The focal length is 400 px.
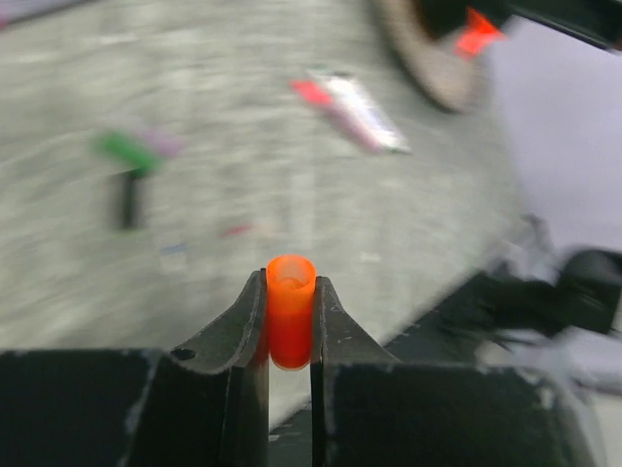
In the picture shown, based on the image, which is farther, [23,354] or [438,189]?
[438,189]

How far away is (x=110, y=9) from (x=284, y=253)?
18.2 centimetres

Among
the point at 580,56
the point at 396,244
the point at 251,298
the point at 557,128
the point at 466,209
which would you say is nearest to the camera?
the point at 251,298

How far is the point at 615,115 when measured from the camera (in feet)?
1.89

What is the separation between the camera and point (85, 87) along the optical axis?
0.21 m

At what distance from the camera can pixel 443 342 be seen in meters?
0.40

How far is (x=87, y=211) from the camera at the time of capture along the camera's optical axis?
20.1 cm

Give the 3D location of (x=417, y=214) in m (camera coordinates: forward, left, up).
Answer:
(0.414, -0.112, 0.020)

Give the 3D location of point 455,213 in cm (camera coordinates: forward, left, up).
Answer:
(47.4, -17.4, 2.4)

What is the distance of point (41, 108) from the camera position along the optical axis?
19.5 centimetres

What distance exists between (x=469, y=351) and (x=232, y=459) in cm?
41.6

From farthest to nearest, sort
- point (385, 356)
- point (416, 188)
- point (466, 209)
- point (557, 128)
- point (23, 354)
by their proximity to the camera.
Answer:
point (557, 128) > point (466, 209) > point (416, 188) > point (385, 356) > point (23, 354)

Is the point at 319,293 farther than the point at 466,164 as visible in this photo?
No

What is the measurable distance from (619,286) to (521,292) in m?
0.10

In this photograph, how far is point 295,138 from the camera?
12.24 inches

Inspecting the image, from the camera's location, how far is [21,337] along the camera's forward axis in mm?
174

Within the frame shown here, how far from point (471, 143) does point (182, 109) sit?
1.388ft

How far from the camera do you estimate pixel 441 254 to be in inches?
17.17

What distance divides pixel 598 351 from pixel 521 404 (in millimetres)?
828

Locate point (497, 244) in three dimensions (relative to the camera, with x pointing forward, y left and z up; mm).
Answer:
(547, -262, -15)

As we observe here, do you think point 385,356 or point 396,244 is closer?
point 385,356

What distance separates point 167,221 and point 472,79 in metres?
0.49

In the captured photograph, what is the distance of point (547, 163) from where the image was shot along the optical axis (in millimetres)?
653
